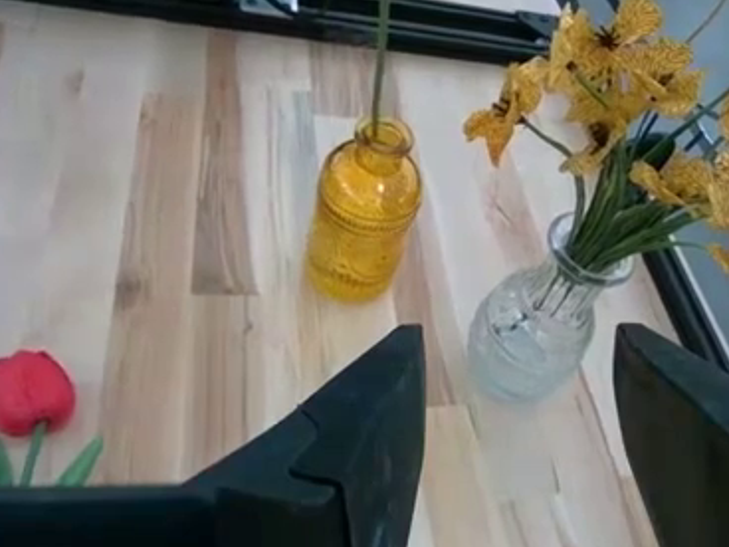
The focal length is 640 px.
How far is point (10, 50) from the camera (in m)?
0.500
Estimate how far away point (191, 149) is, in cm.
48.8
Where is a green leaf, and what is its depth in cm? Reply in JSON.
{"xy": [92, 450], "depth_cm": 33.2}
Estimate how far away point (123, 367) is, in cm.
36.7
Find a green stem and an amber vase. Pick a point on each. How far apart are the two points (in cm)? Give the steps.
Green stem: pixel (40, 429), depth ~ 32.7 cm
Amber vase: pixel (369, 175), depth ~ 37.8 cm
Offset in the image plane ~ 21.3 cm
Depth offset = 37.8 - 32.7 = 5.1 cm
Distance = sqrt(offset in the image plane**2 + depth offset**2) = sqrt(21.3**2 + 5.1**2) = 21.9 cm
